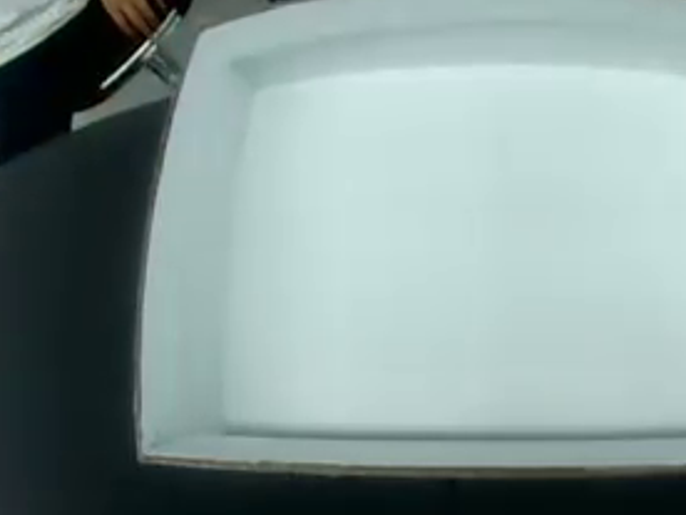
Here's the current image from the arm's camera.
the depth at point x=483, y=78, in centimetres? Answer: 37.9 cm
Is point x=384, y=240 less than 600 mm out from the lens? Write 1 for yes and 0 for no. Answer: 1
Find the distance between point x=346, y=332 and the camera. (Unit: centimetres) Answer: 36.2 cm
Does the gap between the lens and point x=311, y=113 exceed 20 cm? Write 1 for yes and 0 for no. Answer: 1
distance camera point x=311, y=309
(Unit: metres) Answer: 0.373 m
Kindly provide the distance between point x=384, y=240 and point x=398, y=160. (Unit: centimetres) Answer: 6.1 cm
